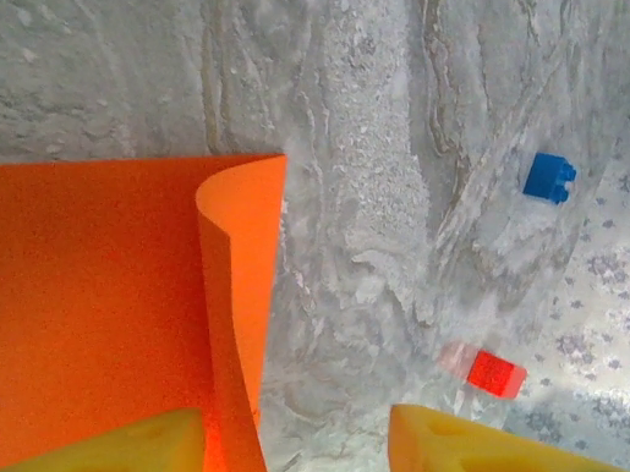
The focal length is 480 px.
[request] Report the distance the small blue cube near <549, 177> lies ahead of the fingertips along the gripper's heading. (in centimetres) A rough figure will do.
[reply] 27cm.
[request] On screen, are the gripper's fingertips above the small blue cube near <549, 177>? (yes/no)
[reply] No.
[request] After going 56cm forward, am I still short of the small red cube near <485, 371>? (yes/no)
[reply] No.
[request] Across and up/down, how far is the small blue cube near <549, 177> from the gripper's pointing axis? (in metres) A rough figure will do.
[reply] 0.19m to the right and 0.03m down.
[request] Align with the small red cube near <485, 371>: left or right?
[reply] Right.
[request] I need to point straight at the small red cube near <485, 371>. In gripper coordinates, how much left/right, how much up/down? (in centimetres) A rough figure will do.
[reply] 16cm to the right and 19cm down.
